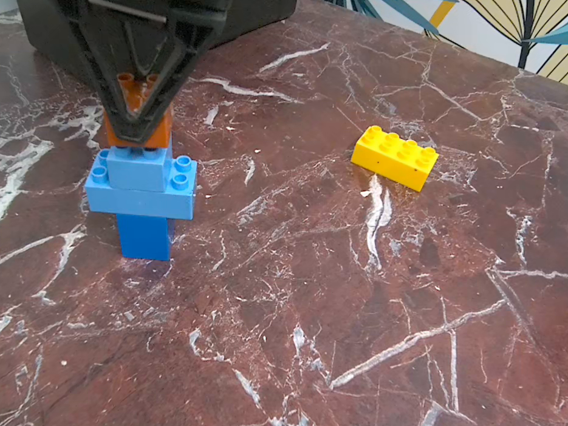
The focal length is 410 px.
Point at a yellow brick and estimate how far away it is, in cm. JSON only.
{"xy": [400, 160], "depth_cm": 34.4}
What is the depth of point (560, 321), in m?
0.272
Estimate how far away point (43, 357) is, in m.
0.232
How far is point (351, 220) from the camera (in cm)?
32.1
